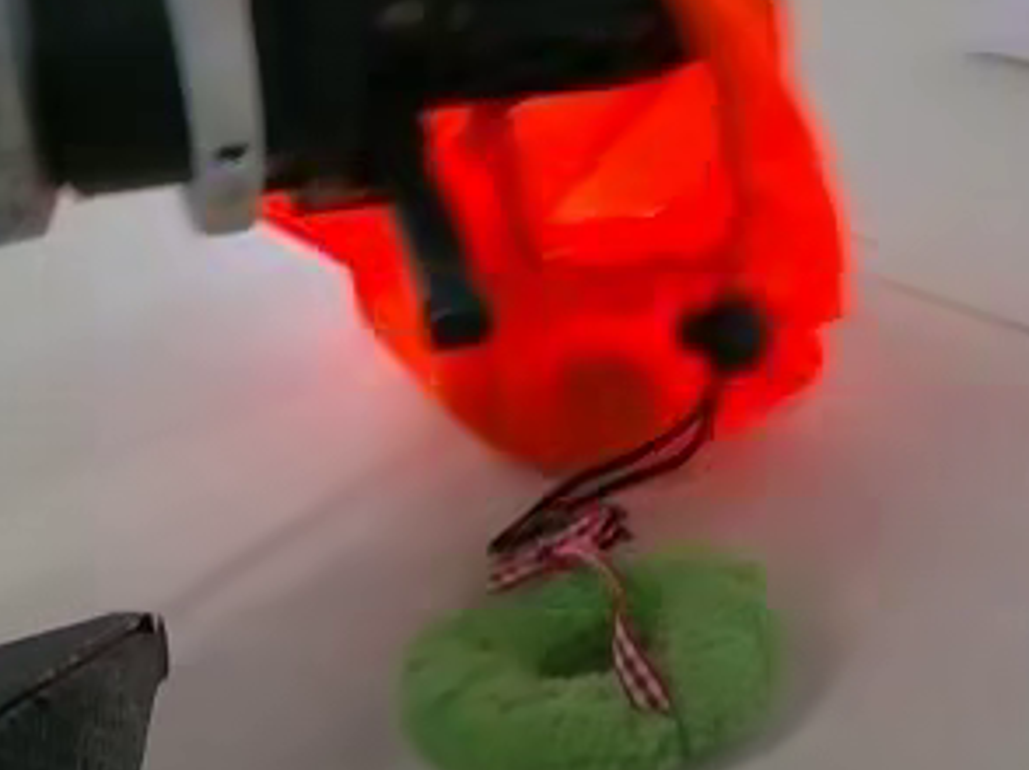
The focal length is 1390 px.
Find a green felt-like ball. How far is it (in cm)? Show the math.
Position in the image: (516, 708)
Edge pixels: (406, 725), (778, 640)
Size in pixels = √((778 - 406)² + (725 - 640)²) = 382 px
Real size ≈ 7.0 cm
Distance = focal length × real size / size in pixels = 1390 × 7.0 / 382 = 25.5 cm
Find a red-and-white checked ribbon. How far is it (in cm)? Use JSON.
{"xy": [579, 544], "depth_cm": 28.3}
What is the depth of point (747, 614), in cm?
25.8
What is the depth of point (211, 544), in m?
0.34
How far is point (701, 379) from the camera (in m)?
0.31
